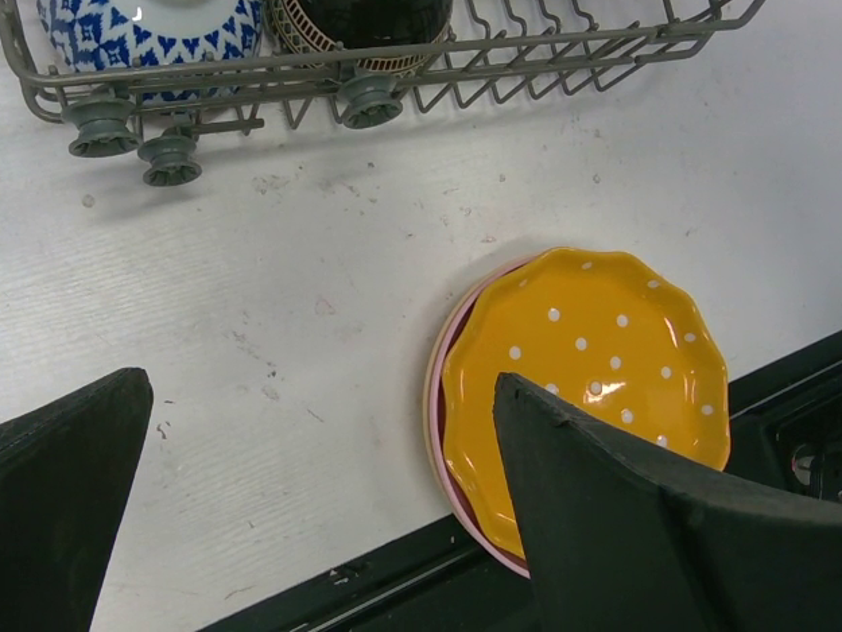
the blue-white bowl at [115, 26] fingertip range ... 21.5 centimetres
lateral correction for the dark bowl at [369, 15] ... Right
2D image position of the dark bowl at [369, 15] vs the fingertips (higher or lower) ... Higher
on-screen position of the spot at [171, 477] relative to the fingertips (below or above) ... Below
